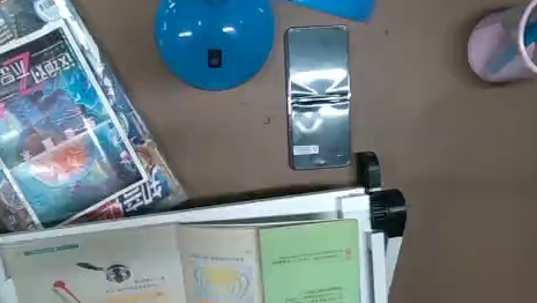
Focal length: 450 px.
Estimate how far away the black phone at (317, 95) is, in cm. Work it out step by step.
True size ≈ 16.9 cm
Opposite edges: (316, 26), (320, 169)
Size in the image = sqrt((320 - 316)^2 + (169 - 26)^2) = 143 px
Depth = focal length * true size / size in the image = 450 * 16.9 / 143 = 53.2 cm
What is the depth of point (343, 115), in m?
0.540
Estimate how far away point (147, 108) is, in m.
0.539
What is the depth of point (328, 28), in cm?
52.1
